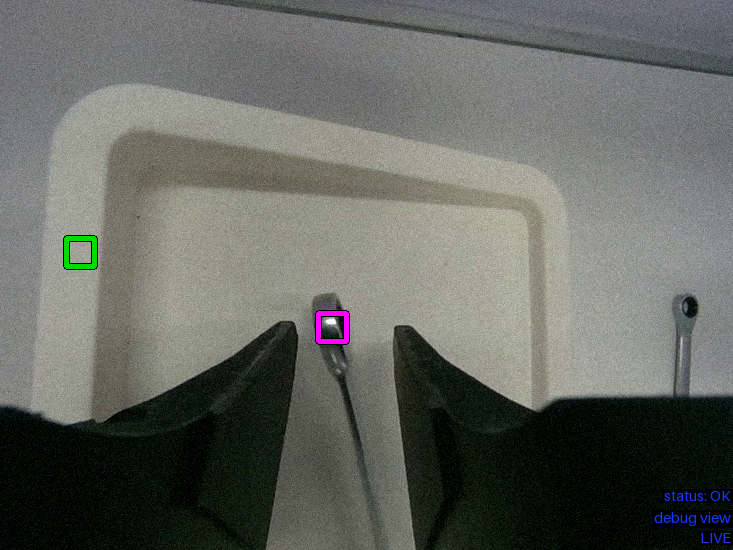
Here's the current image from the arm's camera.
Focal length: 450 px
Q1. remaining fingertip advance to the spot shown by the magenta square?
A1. 1.1 cm.

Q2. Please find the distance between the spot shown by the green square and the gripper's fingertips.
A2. 8.0 cm.

